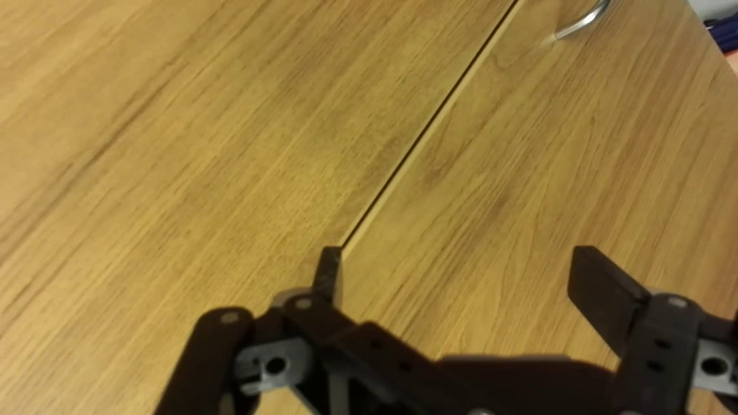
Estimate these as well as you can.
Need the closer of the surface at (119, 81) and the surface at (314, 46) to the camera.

the surface at (119, 81)

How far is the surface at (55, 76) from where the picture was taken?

~18.1 cm

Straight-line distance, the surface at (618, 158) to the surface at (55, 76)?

~34.9 cm

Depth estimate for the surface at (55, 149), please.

~18.0 cm

